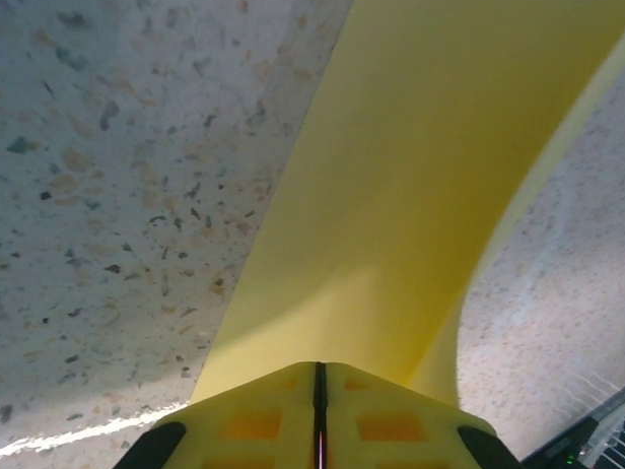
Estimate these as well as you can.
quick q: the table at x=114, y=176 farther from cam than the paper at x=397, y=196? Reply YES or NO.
NO
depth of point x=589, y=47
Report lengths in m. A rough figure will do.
I'd say 0.14 m.
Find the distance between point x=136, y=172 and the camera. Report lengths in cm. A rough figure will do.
Estimated at 7 cm.
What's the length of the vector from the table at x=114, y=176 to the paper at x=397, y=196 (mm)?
Approximately 73 mm.
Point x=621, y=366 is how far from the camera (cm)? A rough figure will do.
Around 43 cm.
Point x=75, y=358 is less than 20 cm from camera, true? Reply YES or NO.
YES
